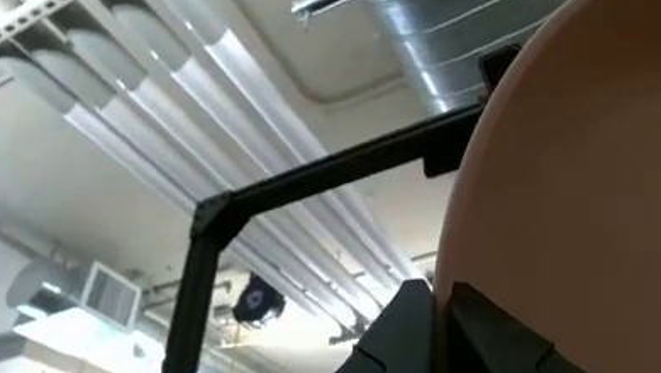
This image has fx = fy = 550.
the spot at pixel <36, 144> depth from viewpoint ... 2.29 meters
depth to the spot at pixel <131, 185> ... 2.47 meters
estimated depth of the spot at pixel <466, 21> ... 1.60 meters
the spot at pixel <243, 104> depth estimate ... 1.81 meters
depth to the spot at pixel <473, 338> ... 0.07 meters
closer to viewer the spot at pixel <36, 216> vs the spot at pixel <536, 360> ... the spot at pixel <536, 360>
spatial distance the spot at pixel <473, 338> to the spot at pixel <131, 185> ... 2.56 meters
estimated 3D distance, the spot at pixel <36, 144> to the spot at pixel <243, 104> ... 1.02 meters
